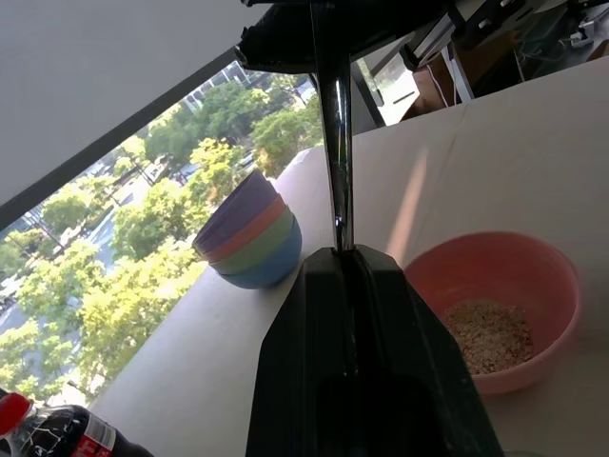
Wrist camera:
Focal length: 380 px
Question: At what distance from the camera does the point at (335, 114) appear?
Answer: 0.09 meters

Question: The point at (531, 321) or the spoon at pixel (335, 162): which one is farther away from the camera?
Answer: The point at (531, 321)

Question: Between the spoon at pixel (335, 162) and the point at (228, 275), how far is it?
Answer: 0.42 meters

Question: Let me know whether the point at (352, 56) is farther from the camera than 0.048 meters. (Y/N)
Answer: Y

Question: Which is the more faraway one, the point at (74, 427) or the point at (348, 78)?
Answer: The point at (74, 427)

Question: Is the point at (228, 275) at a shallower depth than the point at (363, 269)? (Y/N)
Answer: N

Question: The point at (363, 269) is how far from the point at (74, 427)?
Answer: 0.33 meters

